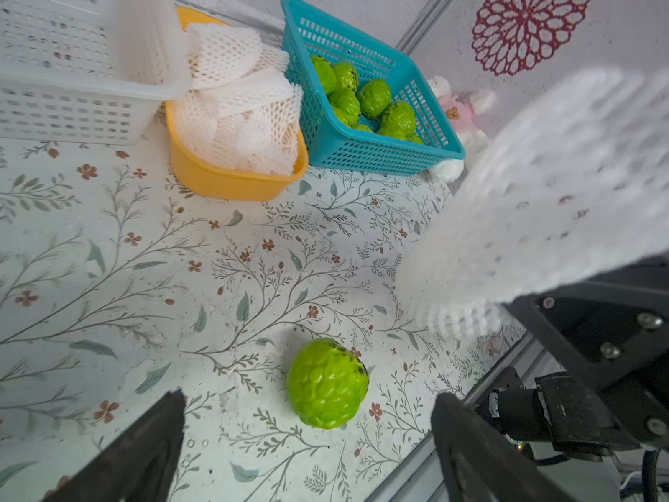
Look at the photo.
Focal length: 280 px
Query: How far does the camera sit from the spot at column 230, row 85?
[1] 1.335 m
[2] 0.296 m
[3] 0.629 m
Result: [2]
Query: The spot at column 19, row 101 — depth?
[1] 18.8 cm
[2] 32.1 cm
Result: [1]
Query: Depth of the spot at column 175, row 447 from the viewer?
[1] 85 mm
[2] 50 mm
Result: [1]
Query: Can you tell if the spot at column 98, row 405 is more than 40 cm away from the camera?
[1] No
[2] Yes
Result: [1]
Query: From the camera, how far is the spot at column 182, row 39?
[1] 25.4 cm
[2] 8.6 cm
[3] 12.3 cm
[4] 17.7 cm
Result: [1]
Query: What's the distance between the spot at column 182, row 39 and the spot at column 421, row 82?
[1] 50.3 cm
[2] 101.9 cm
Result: [1]
